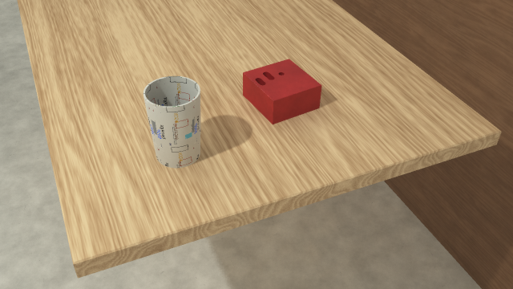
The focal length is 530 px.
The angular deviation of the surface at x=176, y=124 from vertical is 3 deg.
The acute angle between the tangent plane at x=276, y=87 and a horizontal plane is 0 deg.
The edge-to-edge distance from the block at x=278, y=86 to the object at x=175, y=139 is 12.2cm.
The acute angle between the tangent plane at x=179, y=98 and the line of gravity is 3 deg.
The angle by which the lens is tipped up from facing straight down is 51 deg.
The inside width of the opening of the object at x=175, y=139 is 7.1cm.
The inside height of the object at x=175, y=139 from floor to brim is 10.6cm.
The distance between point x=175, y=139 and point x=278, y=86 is 20.6cm.
